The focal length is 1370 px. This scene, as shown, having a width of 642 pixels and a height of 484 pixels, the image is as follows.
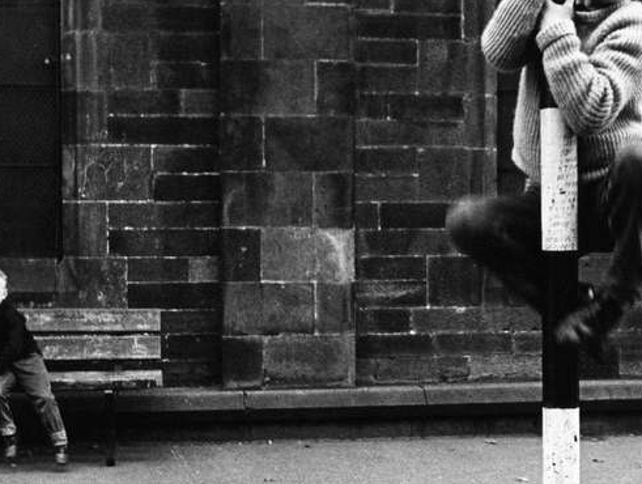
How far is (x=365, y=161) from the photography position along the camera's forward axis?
1027 centimetres

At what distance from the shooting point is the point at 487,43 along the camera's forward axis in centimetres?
298

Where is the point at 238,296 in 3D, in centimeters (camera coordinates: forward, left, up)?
(996, 60, -39)

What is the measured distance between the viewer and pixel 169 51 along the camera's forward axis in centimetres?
1005

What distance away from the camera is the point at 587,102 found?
279 cm

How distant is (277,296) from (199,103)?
153cm

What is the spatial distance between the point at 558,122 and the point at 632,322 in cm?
814

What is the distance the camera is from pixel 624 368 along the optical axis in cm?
1071

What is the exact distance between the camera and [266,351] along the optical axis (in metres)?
9.98

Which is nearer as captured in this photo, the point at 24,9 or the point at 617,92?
the point at 617,92

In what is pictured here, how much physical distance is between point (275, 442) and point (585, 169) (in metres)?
7.11

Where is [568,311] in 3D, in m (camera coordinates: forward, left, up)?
(3.00, -0.54, -0.15)

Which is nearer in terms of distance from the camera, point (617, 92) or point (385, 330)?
point (617, 92)

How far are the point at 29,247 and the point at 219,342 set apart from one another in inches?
61.9

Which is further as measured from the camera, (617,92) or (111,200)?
(111,200)

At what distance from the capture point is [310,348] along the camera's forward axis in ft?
32.9

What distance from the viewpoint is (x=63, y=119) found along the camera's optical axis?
393 inches

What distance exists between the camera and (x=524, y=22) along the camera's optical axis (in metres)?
2.87

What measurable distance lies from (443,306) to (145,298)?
225cm

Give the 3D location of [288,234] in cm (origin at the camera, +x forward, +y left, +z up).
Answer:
(997, 24, 5)

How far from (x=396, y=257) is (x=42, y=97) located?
9.53ft
